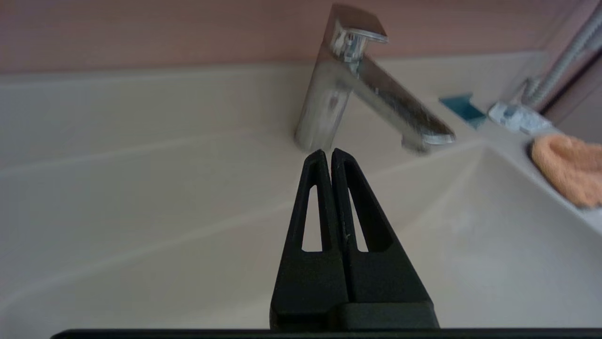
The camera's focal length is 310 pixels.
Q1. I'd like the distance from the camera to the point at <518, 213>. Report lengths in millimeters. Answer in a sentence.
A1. The point at <518, 213> lies at roughly 430 mm from the camera.

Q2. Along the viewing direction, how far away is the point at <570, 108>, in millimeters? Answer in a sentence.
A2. Relative to the camera, the point at <570, 108> sits at a depth of 879 mm.

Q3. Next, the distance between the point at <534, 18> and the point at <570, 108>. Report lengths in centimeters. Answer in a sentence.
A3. The point at <570, 108> lies at a distance from the point at <534, 18> of about 51.9 cm.

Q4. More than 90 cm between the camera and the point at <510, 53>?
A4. No.

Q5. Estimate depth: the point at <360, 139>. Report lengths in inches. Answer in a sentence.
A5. The estimated depth of the point at <360, 139> from the camera is 16.5 in.

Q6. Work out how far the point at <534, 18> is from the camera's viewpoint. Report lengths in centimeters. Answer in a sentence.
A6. In this image, the depth of the point at <534, 18> is roughly 53.0 cm.

